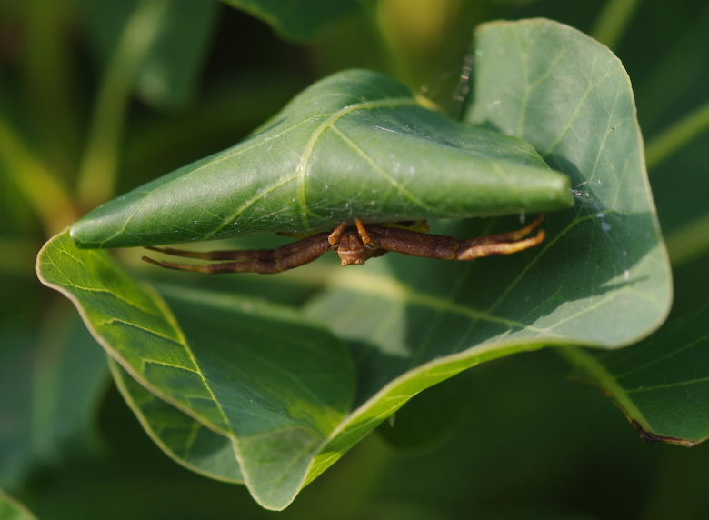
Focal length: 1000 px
1. How far away does the spider seen at [355, 246] sit from the point where this was shot? Use centimeters. Digits only.
6.3
2. Guess how far the folded leaf seen at [333, 172] is from the lens. Use centimeters. Digits only.
5.9
3. Camera distance of the point at [534, 36]? Use centimeters. Digits only.
7.0
4. what is distance of the point at [581, 319] to the camera
Use centimeters. Digits only.
5.9
5. Say how far the folded leaf seen at [333, 172] is from the spider seen at [355, 246]. Use centimeters. Digits only.
0.6
